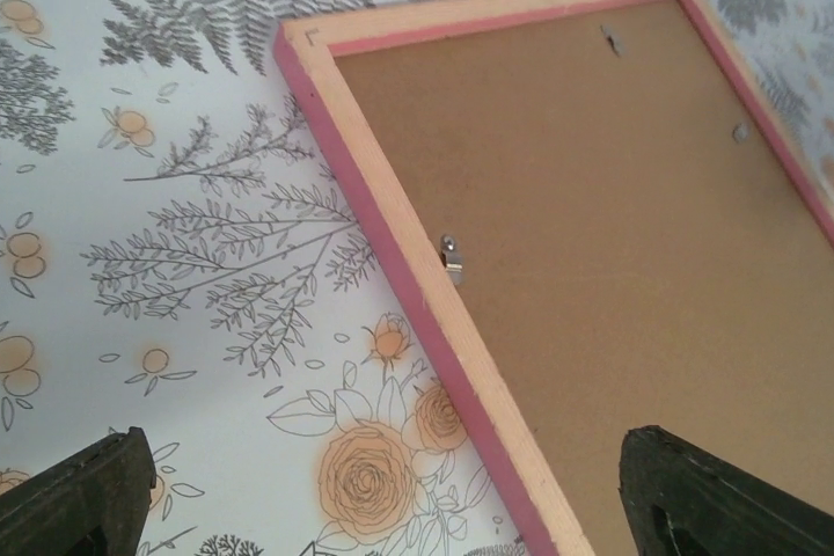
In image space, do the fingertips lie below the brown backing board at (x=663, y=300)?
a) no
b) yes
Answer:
b
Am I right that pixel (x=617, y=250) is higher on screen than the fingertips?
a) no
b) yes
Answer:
b
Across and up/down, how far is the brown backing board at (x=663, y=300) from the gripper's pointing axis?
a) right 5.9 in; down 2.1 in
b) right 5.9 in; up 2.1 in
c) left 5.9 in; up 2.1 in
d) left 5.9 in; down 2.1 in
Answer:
a
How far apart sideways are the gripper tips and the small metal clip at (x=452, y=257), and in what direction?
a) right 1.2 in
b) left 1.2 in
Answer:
a
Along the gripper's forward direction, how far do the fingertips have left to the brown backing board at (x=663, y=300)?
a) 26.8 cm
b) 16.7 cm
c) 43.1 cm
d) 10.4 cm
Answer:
b
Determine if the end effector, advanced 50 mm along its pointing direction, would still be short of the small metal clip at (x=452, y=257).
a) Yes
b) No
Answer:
a
